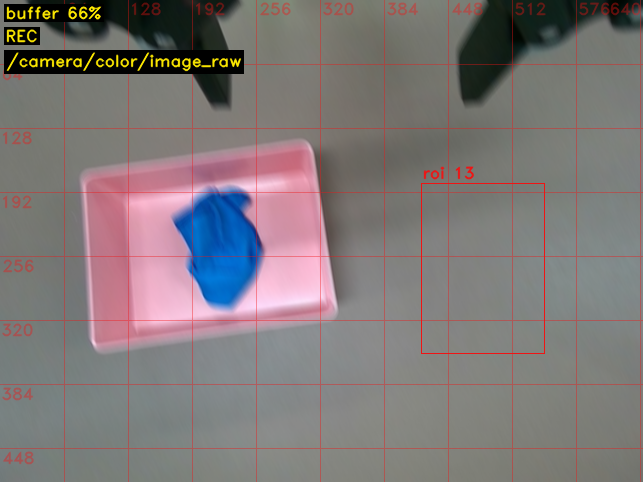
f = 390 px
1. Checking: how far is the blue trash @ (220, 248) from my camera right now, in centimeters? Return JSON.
{"answer_cm": 59.6}
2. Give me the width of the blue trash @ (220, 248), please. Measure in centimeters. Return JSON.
{"answer_cm": 10.8}
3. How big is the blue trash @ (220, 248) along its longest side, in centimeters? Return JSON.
{"answer_cm": 17.2}
